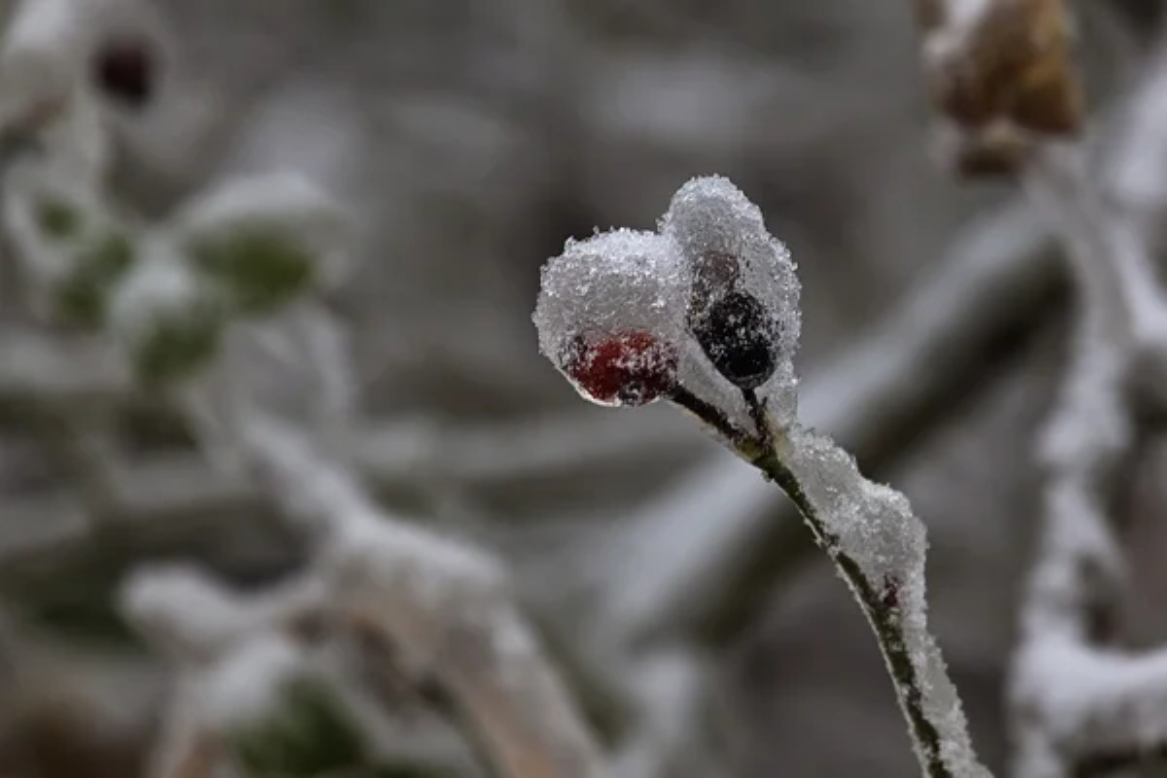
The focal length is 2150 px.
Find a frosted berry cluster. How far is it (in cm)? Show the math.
Position in the image: (675, 306)
Opposite edges: (535, 323), (798, 292)
Span in the image = √((798 − 535)² + (323 − 292)²) = 265 px
Actual span ≈ 1.6 cm
Distance from the camera = focal length × actual span ÷ span in the image = 2150 × 1.6 ÷ 265 = 13.0 cm
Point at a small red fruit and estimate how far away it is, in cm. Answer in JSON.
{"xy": [621, 366], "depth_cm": 12.6}
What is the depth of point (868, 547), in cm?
13.4
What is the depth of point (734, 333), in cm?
12.8
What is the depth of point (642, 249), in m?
0.126
